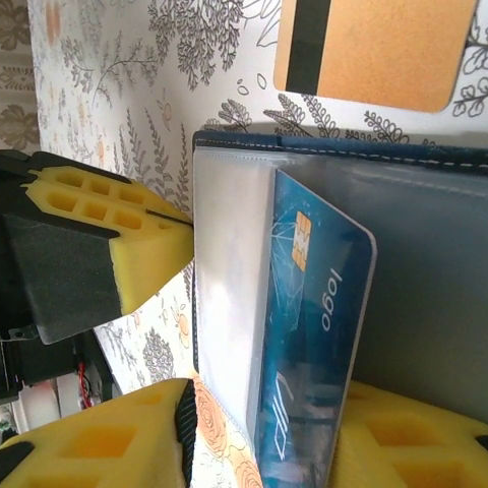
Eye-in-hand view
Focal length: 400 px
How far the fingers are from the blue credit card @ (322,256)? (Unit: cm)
About 3.9 cm
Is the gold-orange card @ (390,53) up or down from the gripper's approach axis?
Up
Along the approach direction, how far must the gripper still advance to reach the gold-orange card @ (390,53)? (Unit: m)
About 0.019 m
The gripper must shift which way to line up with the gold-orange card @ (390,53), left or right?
Right
